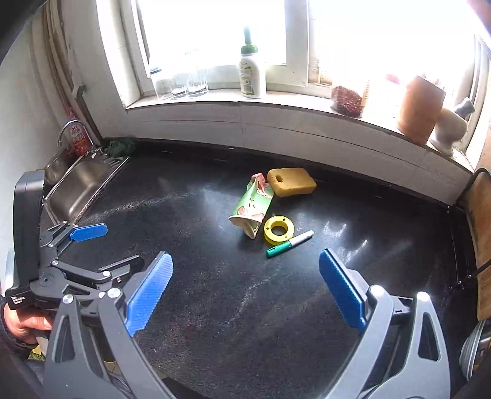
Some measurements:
Considering the gripper fingers open to 4 in, is the yellow plastic tape spool too wide to fit between them?
1. Yes
2. No
2
Compared to the white bottle, is the yellow plastic tape spool down or up on screen?
1. down
2. up
1
Taking the yellow sponge as the starting point, is the white bottle up or down in the frame?
1. down
2. up
2
